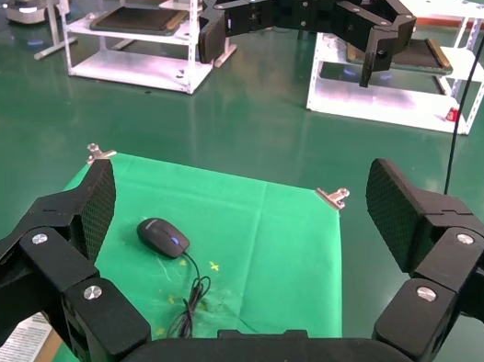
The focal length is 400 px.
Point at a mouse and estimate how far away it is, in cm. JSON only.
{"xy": [159, 234], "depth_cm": 73.2}
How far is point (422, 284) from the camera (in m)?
0.088
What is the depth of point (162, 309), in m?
0.648
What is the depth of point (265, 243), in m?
0.777
